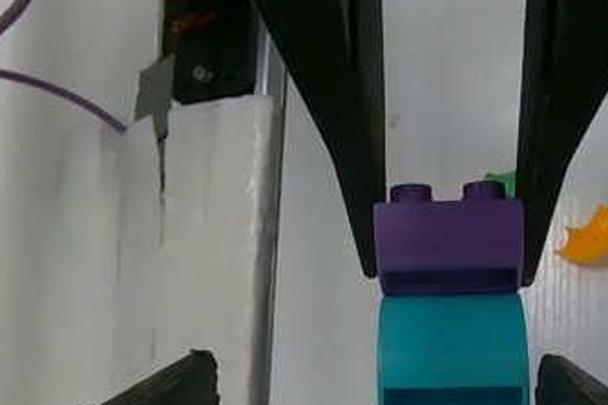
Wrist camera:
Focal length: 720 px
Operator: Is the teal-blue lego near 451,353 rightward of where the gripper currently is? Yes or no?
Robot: yes
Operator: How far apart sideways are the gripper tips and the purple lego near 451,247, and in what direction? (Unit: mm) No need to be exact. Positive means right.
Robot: 16
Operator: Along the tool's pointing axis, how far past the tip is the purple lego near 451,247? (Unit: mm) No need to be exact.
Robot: 22
